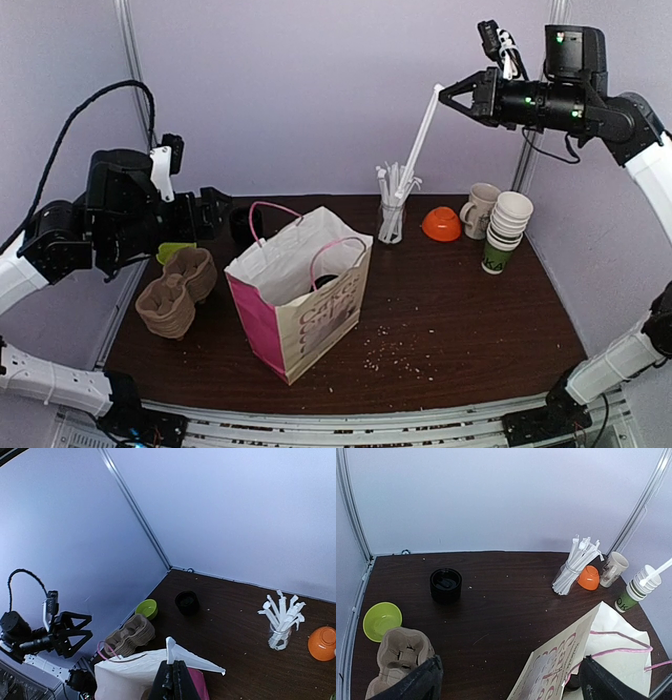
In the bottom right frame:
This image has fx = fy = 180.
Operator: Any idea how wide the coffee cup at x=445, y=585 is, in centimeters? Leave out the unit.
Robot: 8.4
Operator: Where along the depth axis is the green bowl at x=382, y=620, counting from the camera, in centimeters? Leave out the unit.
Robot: 38.3
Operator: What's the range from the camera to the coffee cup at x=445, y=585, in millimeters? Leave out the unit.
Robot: 463
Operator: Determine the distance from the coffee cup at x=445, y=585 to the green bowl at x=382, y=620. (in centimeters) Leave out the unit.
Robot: 20.8
